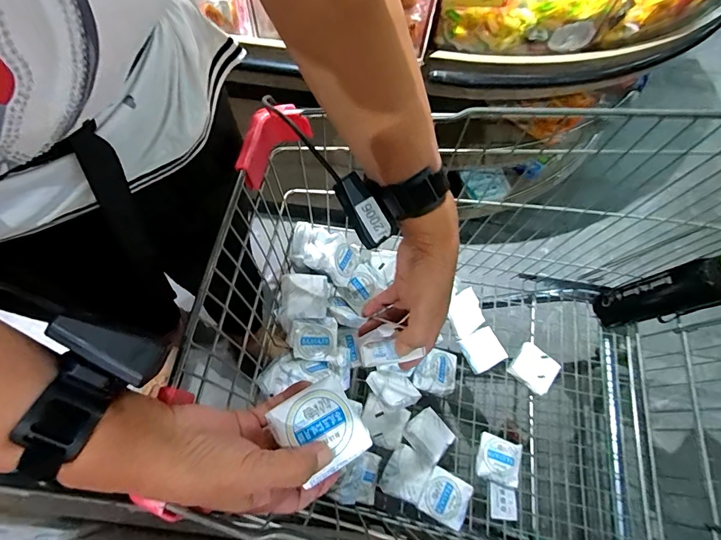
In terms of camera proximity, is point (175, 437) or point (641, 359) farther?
point (641, 359)

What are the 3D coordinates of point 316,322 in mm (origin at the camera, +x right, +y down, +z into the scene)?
(-63, 76, 594)

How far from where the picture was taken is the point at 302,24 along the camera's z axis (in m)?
0.298

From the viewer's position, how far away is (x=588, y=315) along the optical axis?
2.493 feet

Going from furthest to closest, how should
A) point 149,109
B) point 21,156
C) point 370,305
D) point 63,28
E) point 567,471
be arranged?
point 567,471, point 370,305, point 149,109, point 21,156, point 63,28

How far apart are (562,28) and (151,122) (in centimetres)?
69.4

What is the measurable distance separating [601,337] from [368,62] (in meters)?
0.672

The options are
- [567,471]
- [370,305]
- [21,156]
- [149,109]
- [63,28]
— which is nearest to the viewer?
[63,28]

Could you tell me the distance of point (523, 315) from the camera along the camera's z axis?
0.748 m

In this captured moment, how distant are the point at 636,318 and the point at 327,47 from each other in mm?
694

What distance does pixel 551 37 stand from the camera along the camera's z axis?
2.360 ft

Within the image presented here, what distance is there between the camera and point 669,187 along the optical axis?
1.669ft

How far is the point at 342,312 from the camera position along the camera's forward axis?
0.623 metres

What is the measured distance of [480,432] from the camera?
0.636 metres

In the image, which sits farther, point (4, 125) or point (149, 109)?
point (149, 109)

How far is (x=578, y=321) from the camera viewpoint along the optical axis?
760mm

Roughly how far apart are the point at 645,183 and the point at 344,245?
40.8 cm

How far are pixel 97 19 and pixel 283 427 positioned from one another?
27.6 cm

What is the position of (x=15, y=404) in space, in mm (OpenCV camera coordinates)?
(-195, 76, 232)

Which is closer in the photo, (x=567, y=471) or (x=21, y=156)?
(x=21, y=156)

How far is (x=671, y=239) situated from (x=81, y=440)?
72.9 centimetres

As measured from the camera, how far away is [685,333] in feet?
2.125

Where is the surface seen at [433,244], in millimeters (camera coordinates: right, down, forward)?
(69, -24, 391)
